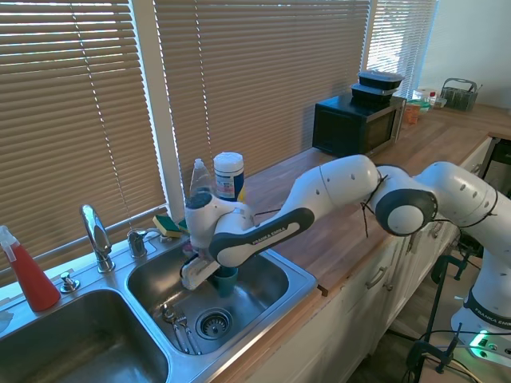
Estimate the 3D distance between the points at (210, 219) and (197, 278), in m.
0.199
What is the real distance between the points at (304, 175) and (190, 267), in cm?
39.2
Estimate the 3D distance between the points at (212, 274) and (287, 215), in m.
0.376
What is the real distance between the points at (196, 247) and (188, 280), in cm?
9.4
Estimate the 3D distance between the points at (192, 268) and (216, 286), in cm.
17.6
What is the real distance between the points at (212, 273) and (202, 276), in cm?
5.4
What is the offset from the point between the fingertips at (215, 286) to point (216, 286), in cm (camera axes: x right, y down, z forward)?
0.7, -0.1, -1.2
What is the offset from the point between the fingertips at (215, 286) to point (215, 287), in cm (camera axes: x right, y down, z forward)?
0.4, 0.1, -1.4
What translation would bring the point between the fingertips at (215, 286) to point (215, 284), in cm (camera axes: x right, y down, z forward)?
0.5, -1.1, -2.1
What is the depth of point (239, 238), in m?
0.727
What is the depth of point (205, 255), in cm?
86.8
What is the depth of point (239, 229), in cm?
75.8
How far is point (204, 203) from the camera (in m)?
0.791
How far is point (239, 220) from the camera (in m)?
0.785
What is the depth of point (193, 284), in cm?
88.9
